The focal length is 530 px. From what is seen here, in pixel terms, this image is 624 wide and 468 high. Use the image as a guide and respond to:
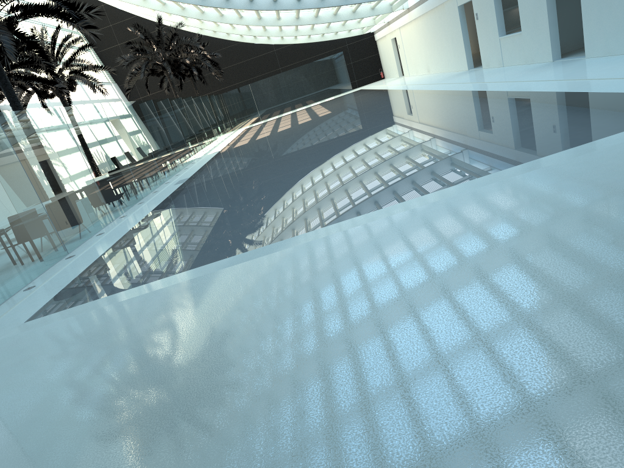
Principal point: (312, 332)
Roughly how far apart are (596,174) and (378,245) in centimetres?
202

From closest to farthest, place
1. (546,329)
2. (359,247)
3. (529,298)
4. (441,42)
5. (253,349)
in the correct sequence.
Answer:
(546,329)
(529,298)
(253,349)
(359,247)
(441,42)

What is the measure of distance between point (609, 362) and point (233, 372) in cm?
213

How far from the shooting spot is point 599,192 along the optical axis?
430 centimetres

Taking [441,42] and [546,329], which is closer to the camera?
[546,329]

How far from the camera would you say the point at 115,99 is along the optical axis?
37.1m

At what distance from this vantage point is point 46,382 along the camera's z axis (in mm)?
4350

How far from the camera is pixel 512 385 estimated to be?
243 cm

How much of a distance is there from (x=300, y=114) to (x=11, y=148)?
25.3m

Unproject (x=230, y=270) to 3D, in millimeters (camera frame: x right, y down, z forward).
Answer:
(-866, -666, 5653)

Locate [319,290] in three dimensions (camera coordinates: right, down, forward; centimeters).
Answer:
(6, -34, 429)

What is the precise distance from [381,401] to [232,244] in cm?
474

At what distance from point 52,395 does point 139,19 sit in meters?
41.8

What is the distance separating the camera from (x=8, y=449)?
346 centimetres

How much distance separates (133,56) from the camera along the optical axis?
2756 cm

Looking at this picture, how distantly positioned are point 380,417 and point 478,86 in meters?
14.7

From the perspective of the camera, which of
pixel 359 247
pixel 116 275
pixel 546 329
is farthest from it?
pixel 116 275

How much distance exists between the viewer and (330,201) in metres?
7.40

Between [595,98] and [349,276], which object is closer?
[349,276]

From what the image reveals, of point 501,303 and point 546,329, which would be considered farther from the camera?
point 501,303

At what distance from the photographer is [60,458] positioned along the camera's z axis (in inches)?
123

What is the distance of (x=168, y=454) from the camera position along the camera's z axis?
2813mm

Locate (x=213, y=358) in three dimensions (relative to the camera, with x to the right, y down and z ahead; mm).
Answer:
(-693, 181, 3739)
